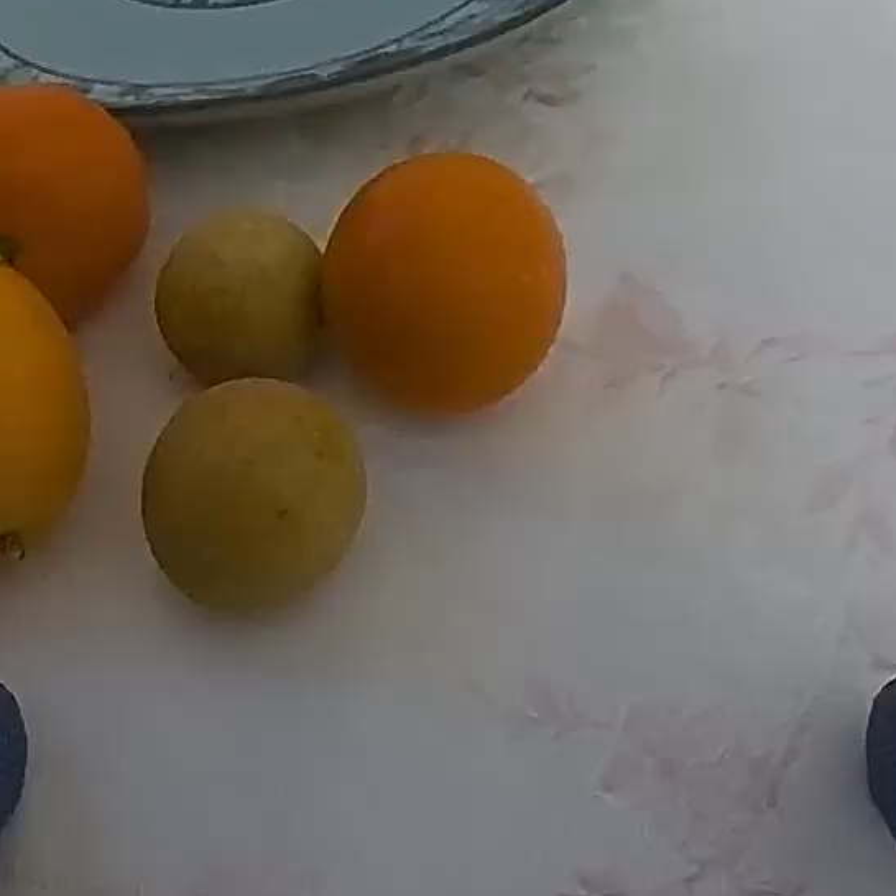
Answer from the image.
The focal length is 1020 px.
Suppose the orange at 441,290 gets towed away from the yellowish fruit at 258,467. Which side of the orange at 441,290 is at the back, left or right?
Left.

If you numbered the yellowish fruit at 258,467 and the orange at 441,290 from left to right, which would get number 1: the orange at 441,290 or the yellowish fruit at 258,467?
The yellowish fruit.

